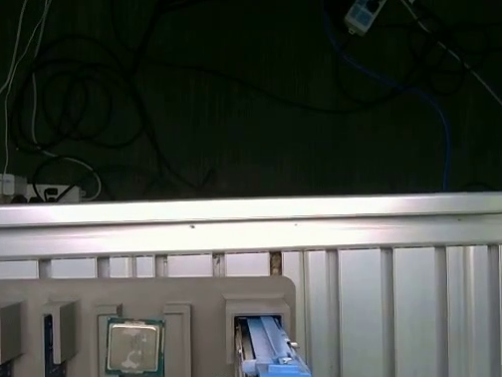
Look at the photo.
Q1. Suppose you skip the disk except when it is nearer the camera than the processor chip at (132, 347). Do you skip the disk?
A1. No.

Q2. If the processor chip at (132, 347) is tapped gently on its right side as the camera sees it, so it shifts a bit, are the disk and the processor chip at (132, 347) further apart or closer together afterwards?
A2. Further apart.

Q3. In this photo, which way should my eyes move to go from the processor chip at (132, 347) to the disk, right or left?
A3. Right.

